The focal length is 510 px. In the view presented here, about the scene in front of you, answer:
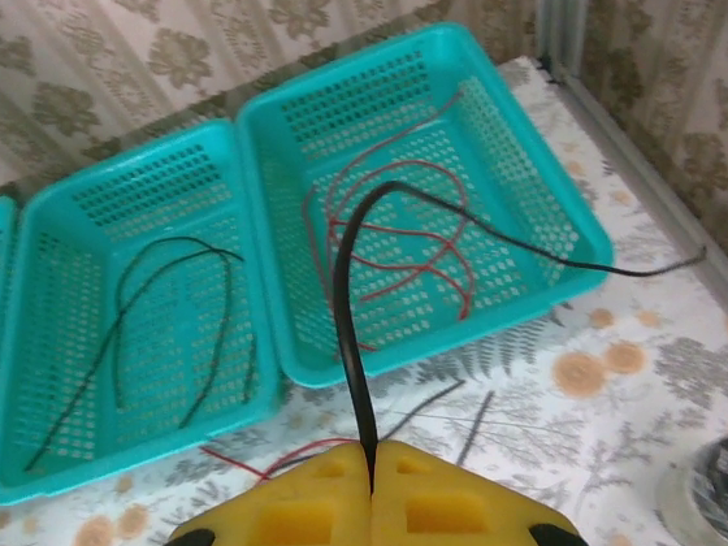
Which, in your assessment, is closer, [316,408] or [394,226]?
[316,408]

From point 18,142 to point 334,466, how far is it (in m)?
0.65

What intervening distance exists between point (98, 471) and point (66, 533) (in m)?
0.16

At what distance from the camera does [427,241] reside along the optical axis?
53.4 centimetres

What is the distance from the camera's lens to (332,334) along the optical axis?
0.48 metres

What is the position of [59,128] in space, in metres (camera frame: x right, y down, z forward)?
(-0.346, -0.165, 0.572)

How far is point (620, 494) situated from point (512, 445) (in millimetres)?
84

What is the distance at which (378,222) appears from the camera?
562 millimetres

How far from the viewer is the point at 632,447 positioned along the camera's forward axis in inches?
15.45

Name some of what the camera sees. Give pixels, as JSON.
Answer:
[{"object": "black cable", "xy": [346, 303]}]

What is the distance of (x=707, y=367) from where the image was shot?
0.41 meters

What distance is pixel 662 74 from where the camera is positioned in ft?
1.60

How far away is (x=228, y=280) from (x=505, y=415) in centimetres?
33.0

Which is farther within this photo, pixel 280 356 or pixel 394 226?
pixel 394 226

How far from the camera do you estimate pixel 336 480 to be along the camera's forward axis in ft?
0.25

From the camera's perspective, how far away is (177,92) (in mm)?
577

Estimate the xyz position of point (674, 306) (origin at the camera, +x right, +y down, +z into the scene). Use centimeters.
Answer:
(27.0, 2.9, 43.8)
